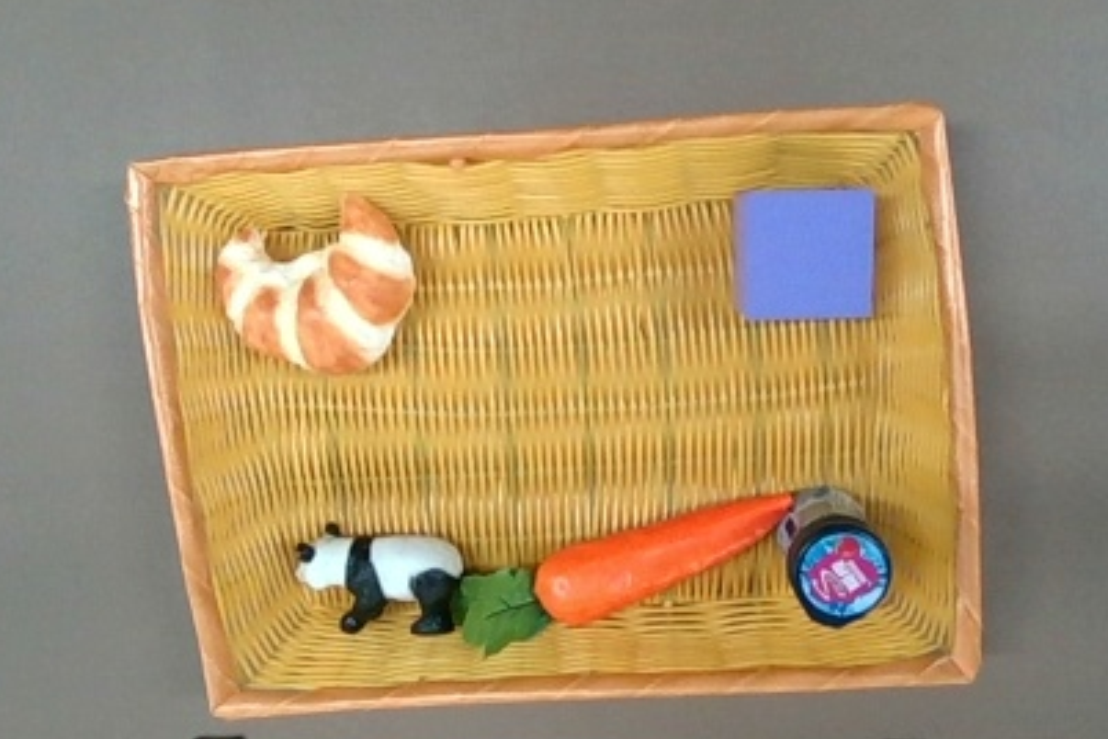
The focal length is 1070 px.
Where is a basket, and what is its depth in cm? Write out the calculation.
Location: (577, 387)
Edges: (161, 445), (972, 389)
Size in the image = √((972 − 161)² + (445 − 389)²) = 813 px
Physical size ≈ 40.3 cm
Distance = focal length × physical size / size in the image = 1070 × 40.3 / 813 = 53.0 cm
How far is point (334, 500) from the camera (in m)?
0.60
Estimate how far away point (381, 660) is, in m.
0.57
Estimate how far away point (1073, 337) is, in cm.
57.7
